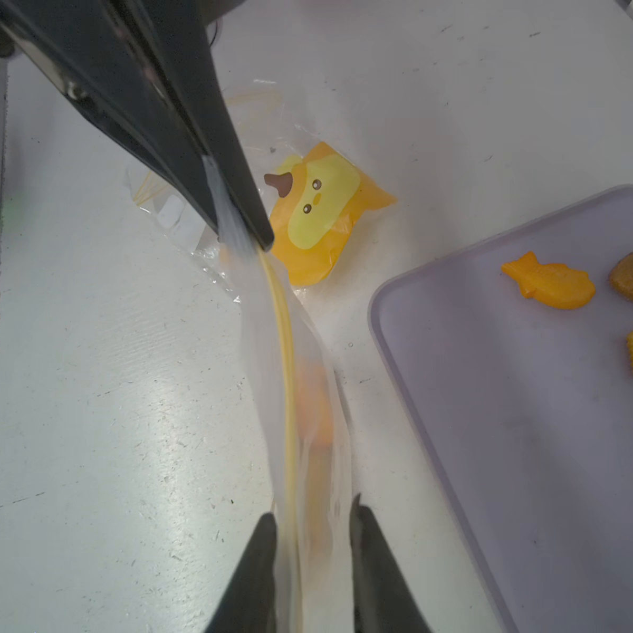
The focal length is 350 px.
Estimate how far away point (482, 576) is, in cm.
22.7
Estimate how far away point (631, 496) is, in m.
0.24
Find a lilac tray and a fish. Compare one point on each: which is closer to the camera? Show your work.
Lilac tray: pixel (599, 471), depth ≈ 24.4 cm
Fish: pixel (560, 286), depth ≈ 28.0 cm
Comparison: 24.4 < 28.0
Closer to the camera: lilac tray
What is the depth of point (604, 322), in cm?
28.1
